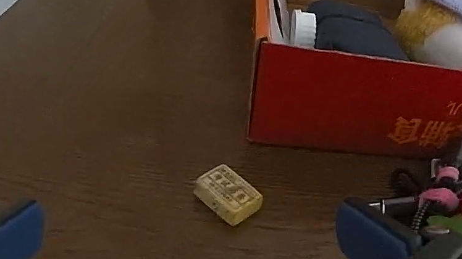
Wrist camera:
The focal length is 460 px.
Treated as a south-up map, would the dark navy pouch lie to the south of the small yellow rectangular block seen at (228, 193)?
yes

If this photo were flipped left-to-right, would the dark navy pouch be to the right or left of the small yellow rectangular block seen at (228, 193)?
left

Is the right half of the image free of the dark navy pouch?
no

